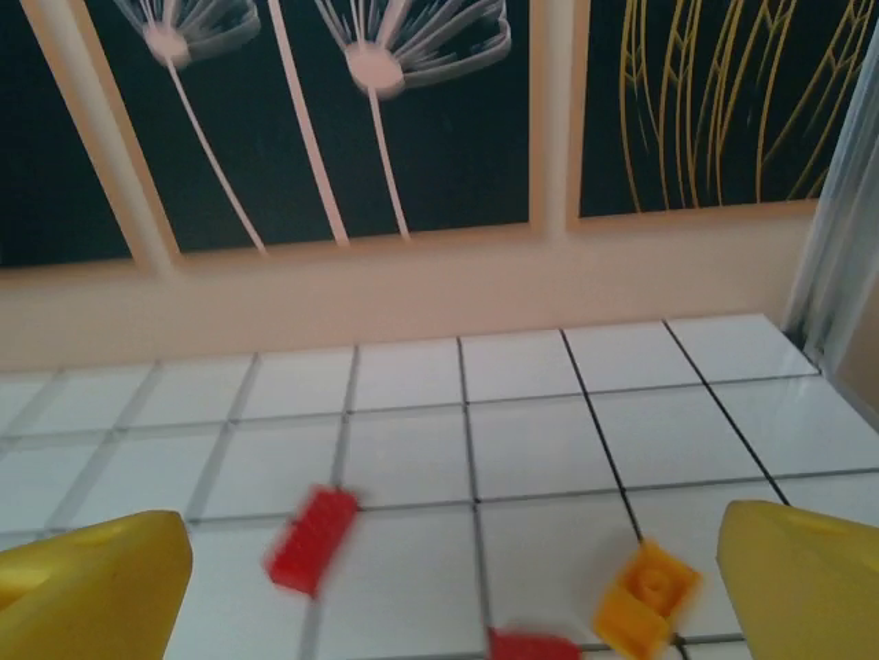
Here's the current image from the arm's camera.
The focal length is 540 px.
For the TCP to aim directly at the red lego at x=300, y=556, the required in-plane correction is 9 centimeters left and 19 centimeters down.
